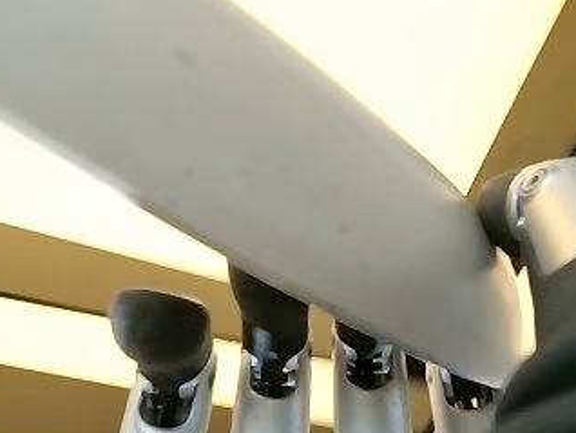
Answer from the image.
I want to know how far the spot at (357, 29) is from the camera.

Estimated at 41.2 cm.

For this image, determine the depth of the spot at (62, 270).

It's roughly 46.9 cm from the lens.

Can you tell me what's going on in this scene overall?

A robotic hand with dark fingertips and silvery finger segments is close to a long, smooth, pale grey object with a rounded end, and seems to be holding it. Behind them are bright, pale panels and brownish-yellow surfaces.

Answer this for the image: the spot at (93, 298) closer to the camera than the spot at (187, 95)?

no

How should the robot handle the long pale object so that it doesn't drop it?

It should keep the object supported between its thumb and fingers and move slowly, without squeezing too hard.

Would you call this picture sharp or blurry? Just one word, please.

Blurry

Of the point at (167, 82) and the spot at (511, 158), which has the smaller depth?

the point at (167, 82)

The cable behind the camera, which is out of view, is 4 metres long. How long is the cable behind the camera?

The cable behind the camera is 4 metres long.

